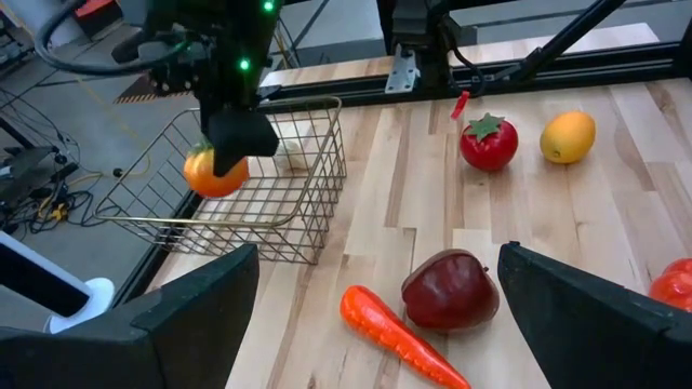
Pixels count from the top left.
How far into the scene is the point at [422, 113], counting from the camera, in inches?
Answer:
Roughly 23.4 inches
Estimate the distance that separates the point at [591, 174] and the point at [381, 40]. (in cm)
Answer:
Roughly 260.4 centimeters
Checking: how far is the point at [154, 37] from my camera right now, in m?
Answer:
Roughly 0.299 meters
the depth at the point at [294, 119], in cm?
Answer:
Roughly 68.0 centimeters
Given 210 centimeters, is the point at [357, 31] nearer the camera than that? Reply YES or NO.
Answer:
NO
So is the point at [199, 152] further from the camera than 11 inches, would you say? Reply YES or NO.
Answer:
YES
